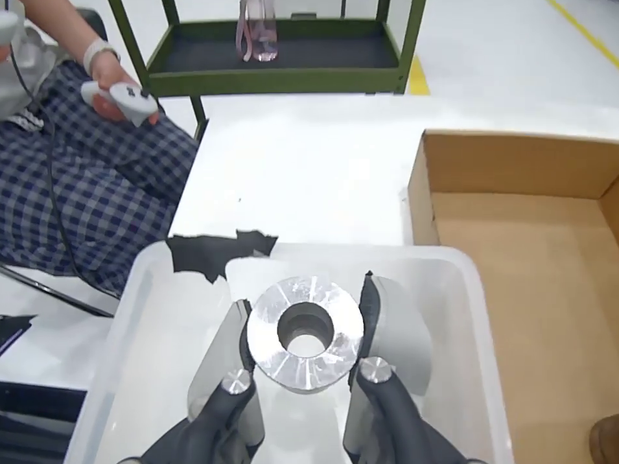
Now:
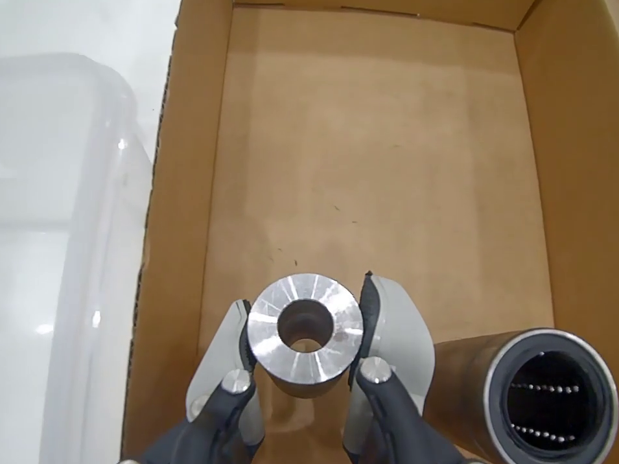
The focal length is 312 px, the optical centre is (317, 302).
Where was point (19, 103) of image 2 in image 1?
[405, 266]
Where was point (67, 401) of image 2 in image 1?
[500, 423]
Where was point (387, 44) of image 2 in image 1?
[517, 212]
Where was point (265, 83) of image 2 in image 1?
[444, 239]
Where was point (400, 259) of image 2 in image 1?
[561, 355]
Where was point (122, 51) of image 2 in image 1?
[343, 217]
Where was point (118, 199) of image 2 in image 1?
[485, 320]
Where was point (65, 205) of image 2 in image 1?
hidden
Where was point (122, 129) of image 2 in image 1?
[482, 286]
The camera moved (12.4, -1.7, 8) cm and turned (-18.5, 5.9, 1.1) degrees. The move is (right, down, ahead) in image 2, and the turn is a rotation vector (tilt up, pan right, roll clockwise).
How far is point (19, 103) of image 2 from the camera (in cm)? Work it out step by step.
Same point in image 1: (405, 266)
Lens distortion: too large to triangulate
Depth ≈ 8.8 cm
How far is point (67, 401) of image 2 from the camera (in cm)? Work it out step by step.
Same point in image 1: (500, 423)
Lens distortion: too large to triangulate
Depth ≈ 7.0 cm
